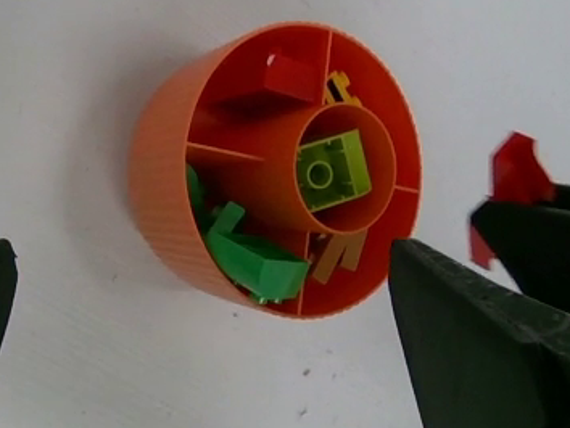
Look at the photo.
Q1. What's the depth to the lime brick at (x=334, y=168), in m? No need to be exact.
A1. 0.31

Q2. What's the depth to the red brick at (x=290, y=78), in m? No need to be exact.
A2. 0.31

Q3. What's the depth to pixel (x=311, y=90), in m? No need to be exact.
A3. 0.32

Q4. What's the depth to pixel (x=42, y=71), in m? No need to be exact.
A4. 0.33

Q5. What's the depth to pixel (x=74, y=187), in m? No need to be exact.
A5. 0.34

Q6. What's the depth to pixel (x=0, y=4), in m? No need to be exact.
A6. 0.31

